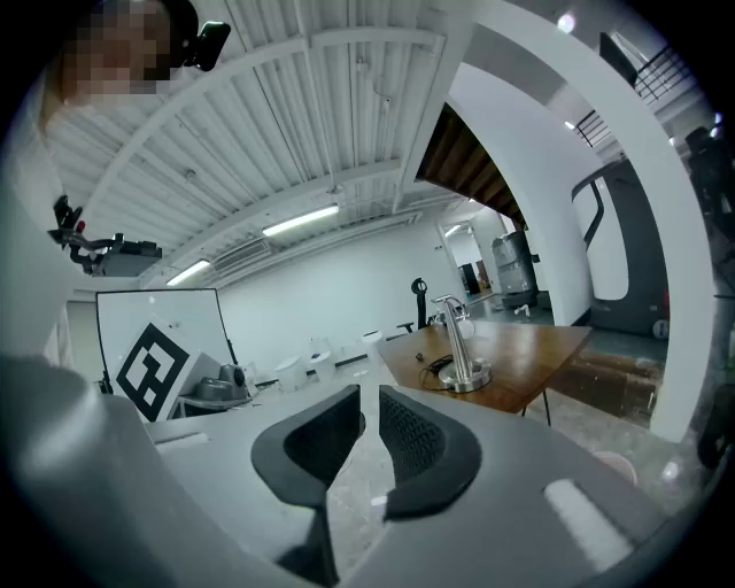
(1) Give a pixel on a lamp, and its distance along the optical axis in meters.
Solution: (x=459, y=343), 0.42 m
